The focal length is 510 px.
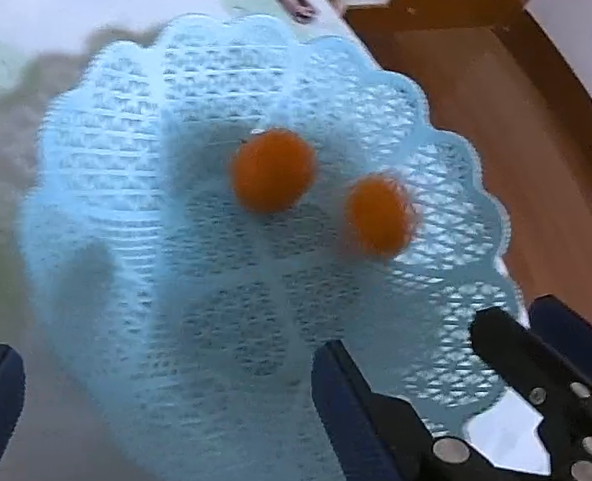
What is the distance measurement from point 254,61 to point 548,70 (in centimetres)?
227.9

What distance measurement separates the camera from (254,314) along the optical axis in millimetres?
219

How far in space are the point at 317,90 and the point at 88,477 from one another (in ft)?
0.68

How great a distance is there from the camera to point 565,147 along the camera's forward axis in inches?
75.97

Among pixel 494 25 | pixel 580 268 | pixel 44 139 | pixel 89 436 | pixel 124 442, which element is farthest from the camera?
pixel 494 25

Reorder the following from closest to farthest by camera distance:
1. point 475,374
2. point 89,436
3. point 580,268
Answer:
point 89,436
point 475,374
point 580,268

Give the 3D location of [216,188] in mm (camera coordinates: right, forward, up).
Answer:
(-38, 237, 25)

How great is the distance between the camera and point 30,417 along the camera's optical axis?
166 millimetres

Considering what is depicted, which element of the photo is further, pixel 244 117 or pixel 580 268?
pixel 580 268

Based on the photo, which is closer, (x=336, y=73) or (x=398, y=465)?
(x=398, y=465)

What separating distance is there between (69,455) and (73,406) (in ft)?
0.07

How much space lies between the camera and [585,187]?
188.8 cm

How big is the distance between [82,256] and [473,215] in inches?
7.24

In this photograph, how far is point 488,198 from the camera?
0.24m

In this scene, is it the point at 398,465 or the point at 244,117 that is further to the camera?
the point at 244,117

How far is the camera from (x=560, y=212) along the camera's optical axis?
171.1 cm

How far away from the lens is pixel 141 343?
185 mm

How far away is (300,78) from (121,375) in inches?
6.50

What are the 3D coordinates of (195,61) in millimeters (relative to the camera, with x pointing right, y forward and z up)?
(-43, 217, 81)

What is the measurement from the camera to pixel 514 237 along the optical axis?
152.0 cm

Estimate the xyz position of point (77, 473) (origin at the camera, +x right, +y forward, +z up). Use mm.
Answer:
(-78, 165, -91)

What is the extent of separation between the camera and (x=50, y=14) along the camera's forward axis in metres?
0.24

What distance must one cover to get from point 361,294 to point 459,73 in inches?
68.83
